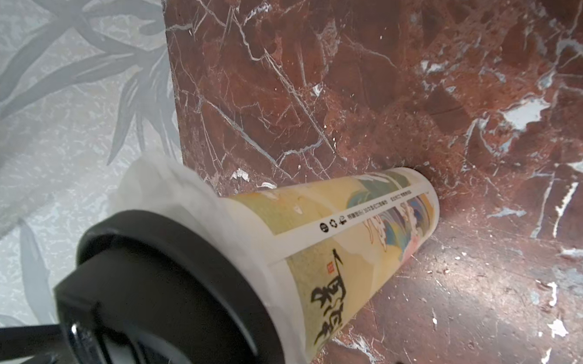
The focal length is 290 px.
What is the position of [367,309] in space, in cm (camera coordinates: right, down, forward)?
(7.8, 12.0, 28.1)

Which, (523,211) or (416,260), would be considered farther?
(416,260)

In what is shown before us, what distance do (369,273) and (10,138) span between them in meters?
0.603

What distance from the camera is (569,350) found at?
0.155 m

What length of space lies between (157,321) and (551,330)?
22.0 centimetres

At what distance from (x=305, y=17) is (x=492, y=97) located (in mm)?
182

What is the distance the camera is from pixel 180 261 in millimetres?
88

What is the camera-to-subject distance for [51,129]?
53.6 cm

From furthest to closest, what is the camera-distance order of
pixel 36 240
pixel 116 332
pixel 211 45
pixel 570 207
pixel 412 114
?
pixel 36 240 > pixel 211 45 > pixel 412 114 > pixel 570 207 > pixel 116 332

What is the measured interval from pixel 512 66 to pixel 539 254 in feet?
0.350

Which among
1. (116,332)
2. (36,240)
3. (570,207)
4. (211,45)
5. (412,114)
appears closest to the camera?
(116,332)

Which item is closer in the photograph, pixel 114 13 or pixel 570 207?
pixel 570 207

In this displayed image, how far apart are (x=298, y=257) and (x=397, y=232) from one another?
7.3 cm

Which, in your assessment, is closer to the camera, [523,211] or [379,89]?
[523,211]

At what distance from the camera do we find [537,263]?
162 millimetres

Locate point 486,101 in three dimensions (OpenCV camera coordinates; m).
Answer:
(0.122, -0.047, 0.174)

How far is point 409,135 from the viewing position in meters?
0.219

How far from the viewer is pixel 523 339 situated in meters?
0.173

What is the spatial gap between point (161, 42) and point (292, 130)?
16.25 inches

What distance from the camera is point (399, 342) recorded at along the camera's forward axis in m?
0.256

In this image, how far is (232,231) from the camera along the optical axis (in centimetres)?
9.4

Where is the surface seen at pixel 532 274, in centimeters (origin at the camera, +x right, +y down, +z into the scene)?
(15.2, 5.4, 16.5)

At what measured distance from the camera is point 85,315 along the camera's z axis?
0.285ft
